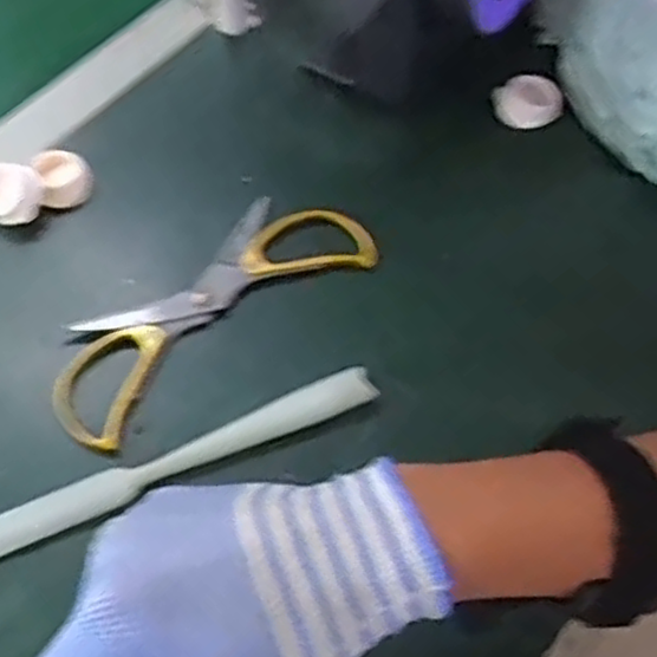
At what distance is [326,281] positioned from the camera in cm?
49.5

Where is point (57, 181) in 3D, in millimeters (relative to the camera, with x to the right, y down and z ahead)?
(-161, -88, 497)

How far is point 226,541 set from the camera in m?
0.275

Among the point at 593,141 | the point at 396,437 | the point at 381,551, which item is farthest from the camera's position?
the point at 593,141

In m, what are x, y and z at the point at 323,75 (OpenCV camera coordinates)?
(-0.005, -0.165, 0.568)

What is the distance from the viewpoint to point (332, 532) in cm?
28.5

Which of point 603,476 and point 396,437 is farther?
point 396,437

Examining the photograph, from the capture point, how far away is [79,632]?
0.265m

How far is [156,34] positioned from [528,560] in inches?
17.64

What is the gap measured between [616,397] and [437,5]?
1.044ft

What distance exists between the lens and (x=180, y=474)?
431 millimetres

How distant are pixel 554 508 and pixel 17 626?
0.252 metres

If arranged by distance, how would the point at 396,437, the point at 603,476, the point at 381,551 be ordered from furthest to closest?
the point at 396,437 > the point at 603,476 > the point at 381,551

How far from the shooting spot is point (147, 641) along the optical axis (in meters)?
0.262

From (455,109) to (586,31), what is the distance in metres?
0.106

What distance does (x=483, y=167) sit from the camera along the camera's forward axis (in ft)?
1.932

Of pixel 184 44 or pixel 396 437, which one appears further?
pixel 184 44

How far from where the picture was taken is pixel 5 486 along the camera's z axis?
1.368ft

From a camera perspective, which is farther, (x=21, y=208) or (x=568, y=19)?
(x=568, y=19)

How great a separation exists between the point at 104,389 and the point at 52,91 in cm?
23.3

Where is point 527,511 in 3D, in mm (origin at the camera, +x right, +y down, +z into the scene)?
(68, 63, 302)

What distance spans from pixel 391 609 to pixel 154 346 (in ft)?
0.745

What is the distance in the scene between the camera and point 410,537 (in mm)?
280
